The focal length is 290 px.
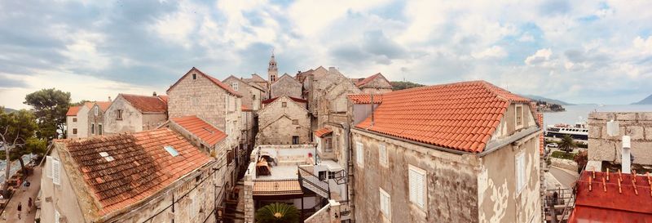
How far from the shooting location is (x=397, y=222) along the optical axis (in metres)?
11.2

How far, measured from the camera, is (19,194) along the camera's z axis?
96.9 feet

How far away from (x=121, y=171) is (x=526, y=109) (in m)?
14.7

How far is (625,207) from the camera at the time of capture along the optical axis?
5617mm

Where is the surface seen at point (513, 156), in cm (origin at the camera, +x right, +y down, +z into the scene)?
(608, 146, 938)

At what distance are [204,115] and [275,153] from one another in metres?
6.90

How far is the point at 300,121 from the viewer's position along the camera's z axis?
34219 mm

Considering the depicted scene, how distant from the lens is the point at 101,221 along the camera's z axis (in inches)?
290

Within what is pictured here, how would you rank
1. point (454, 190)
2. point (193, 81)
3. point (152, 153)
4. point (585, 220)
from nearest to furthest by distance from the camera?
1. point (585, 220)
2. point (454, 190)
3. point (152, 153)
4. point (193, 81)

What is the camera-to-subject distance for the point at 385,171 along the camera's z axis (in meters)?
12.1

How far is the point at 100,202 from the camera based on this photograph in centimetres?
795

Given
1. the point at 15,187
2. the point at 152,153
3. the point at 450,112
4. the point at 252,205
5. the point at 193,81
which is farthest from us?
the point at 15,187

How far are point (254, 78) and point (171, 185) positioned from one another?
56.5 m

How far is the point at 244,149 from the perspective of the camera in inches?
1256

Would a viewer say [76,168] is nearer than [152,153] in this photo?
Yes

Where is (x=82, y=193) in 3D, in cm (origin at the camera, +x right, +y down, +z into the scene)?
(-673, 225, 797)

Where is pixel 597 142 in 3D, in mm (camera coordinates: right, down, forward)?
(11908, 1357, 12633)

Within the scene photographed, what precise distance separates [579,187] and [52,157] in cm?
1465

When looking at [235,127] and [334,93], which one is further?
[334,93]

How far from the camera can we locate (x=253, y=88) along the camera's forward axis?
42531 mm

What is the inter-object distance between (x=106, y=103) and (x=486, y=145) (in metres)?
40.1

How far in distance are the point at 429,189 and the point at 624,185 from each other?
4.32m

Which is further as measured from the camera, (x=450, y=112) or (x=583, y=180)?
(x=450, y=112)
